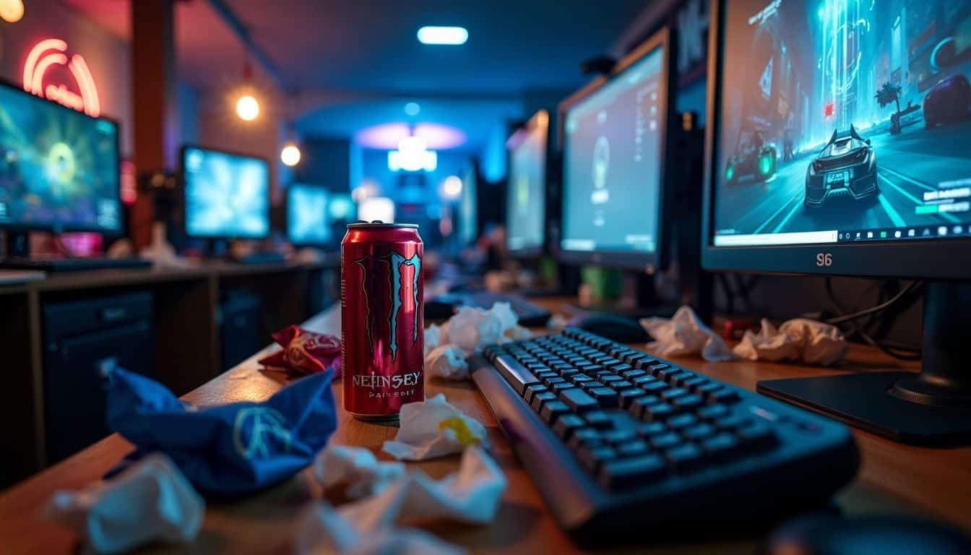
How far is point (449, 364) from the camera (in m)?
0.689
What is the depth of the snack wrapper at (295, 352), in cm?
70.8
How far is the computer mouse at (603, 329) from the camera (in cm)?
88.2
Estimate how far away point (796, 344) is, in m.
0.742
